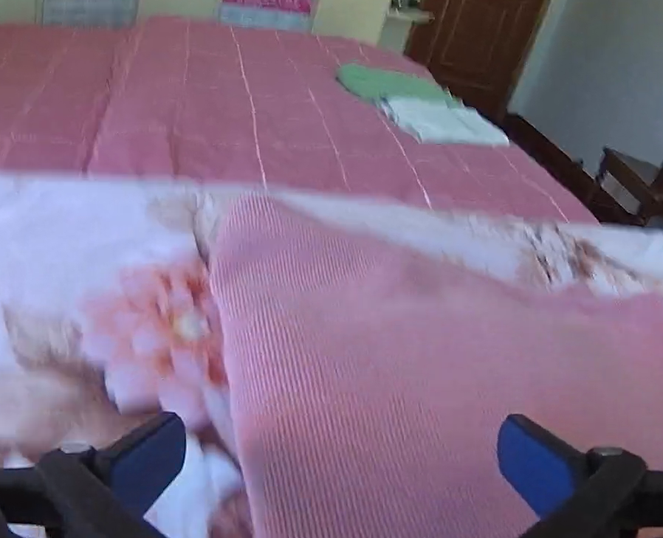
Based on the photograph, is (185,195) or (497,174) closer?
(185,195)

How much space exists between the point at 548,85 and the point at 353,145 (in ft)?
8.327

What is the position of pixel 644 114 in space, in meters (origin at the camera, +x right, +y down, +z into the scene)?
(1.561, -0.797, 2.375)

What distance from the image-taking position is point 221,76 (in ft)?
3.939

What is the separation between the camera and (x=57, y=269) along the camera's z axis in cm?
23.0

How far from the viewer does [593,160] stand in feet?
8.976

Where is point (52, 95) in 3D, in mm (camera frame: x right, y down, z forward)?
(-606, -382, 1051)

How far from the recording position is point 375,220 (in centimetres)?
32.2

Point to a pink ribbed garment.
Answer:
(418,380)

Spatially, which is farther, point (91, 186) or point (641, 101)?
point (641, 101)

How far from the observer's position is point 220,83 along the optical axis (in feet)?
3.794

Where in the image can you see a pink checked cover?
(210, 106)

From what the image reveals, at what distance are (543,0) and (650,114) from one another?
3.305 ft

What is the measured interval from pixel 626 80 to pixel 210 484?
297.7cm

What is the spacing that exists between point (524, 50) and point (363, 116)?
2.348m

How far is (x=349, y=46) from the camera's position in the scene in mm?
1714

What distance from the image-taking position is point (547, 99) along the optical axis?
3.064m

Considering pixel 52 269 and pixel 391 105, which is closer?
pixel 52 269

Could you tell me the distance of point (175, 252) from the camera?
0.855 feet
